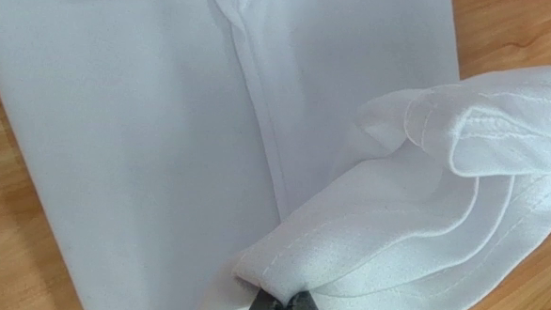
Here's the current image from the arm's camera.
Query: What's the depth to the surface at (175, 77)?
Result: around 9.7 in
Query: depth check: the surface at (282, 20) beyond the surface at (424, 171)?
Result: yes
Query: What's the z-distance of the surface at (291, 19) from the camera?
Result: around 10.6 in
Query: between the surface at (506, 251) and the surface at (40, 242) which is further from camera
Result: the surface at (40, 242)
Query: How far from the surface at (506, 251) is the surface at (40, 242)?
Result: around 6.5 in
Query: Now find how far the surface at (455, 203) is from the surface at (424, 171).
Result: around 0.5 in
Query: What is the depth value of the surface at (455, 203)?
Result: around 6.9 in
